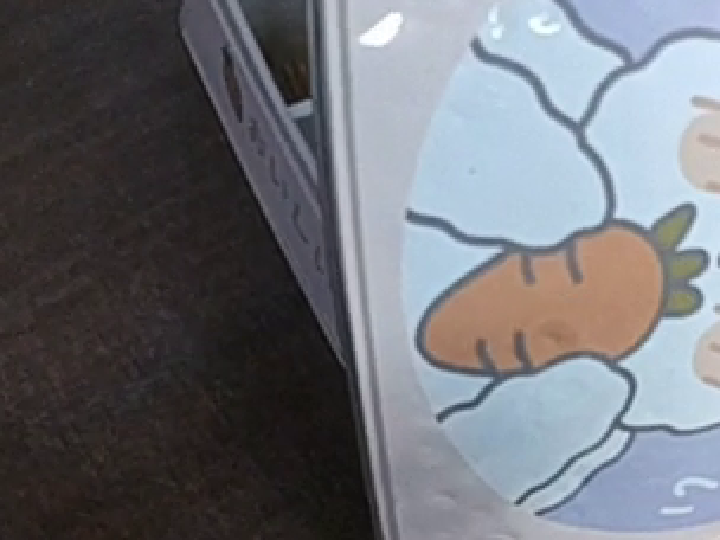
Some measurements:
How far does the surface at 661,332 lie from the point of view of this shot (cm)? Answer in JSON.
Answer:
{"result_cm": 14.9}
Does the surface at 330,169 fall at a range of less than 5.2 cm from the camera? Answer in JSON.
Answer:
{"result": false}
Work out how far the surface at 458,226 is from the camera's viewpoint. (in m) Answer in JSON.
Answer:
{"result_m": 0.134}
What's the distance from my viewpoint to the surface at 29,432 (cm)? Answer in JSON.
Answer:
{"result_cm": 19.6}
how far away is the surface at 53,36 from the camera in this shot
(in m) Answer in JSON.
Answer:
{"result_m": 0.244}
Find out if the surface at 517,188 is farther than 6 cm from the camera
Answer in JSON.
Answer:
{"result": true}
